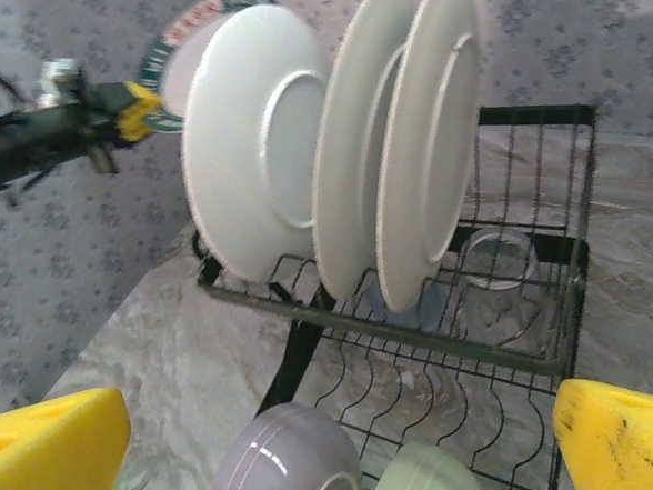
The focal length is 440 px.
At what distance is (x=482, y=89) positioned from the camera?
0.67 meters

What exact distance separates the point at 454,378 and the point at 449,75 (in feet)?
1.18

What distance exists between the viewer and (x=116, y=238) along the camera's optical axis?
2.614 ft

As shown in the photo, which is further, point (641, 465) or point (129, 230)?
point (129, 230)

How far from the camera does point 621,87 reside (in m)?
0.55

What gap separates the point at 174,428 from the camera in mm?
573

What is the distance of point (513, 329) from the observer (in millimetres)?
481

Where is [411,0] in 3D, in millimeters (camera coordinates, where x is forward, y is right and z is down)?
(261, 52, -149)

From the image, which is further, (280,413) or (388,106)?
(280,413)

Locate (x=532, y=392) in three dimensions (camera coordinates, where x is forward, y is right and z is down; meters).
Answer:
(0.435, 0.210, 0.150)

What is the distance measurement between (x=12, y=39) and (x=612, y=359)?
0.85 meters

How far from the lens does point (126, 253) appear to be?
2.687ft

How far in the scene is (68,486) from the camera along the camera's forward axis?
0.249 ft

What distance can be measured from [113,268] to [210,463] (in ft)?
1.44

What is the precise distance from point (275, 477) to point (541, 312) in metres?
0.33

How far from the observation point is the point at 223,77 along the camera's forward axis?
0.824ft

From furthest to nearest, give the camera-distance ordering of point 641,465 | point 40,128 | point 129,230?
point 129,230
point 40,128
point 641,465

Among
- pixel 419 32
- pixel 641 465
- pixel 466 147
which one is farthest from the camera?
pixel 466 147

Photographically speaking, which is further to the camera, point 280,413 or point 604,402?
point 280,413

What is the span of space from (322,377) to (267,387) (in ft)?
0.25

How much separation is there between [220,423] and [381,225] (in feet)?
1.50

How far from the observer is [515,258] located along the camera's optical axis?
36.4 centimetres

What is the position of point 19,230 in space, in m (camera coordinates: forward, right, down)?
(0.673, -0.474, -0.022)
